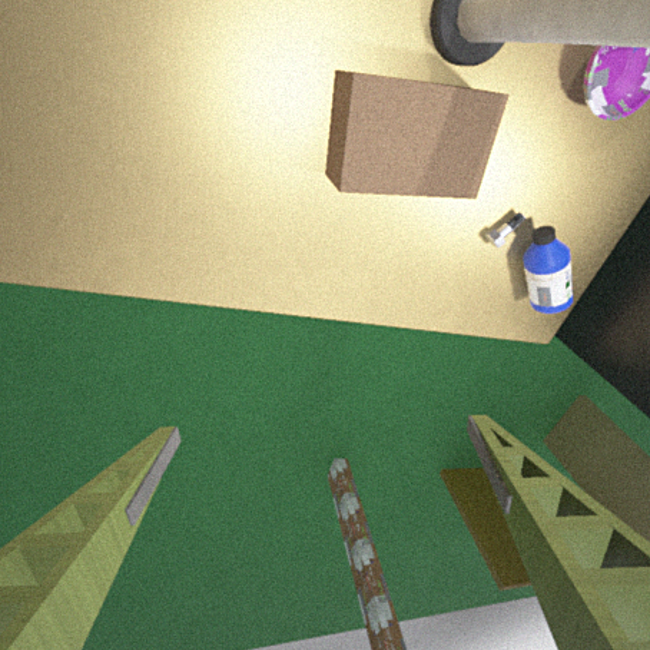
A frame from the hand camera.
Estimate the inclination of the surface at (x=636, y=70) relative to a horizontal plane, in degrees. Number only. 40
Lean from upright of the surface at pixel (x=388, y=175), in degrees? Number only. 90
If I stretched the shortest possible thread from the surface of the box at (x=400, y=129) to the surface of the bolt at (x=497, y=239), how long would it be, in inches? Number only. 4.0
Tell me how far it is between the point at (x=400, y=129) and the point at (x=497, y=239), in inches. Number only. 9.6
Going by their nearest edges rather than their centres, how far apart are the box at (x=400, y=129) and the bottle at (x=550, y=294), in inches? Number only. 6.0
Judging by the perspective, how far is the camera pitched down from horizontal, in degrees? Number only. 53
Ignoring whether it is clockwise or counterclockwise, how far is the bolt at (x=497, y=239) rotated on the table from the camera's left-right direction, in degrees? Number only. 42
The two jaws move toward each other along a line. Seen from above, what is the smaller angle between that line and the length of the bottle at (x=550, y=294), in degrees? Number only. 68
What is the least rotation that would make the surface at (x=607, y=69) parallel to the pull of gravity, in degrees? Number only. 90
